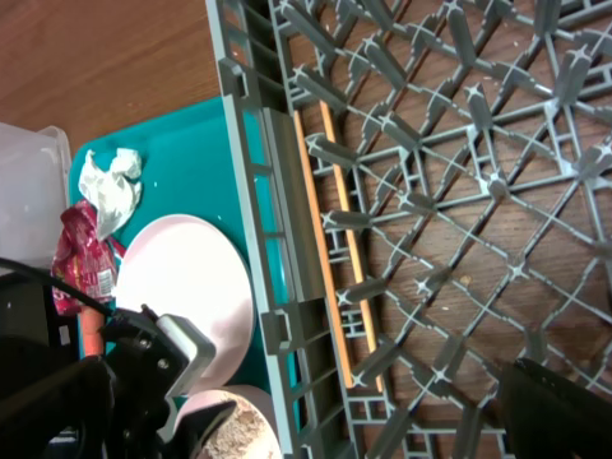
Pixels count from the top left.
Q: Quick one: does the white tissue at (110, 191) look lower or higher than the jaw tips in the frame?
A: higher
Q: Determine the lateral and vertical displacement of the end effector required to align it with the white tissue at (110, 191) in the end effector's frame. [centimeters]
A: left by 22.3, down by 8.4
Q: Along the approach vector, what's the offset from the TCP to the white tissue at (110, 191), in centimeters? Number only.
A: 36.4
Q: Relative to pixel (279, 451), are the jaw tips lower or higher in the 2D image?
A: higher
